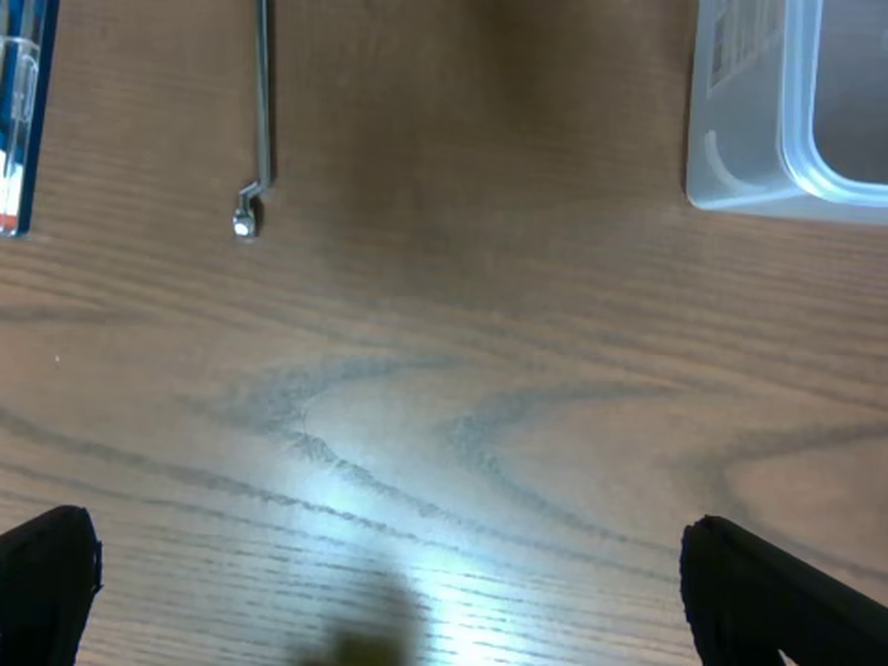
planar end effector move to the container near x=833, y=137 - 19.5 cm right, 3.5 cm up
jaw tips to the container near x=833, y=137 forward along the approach axis - 20.3 cm
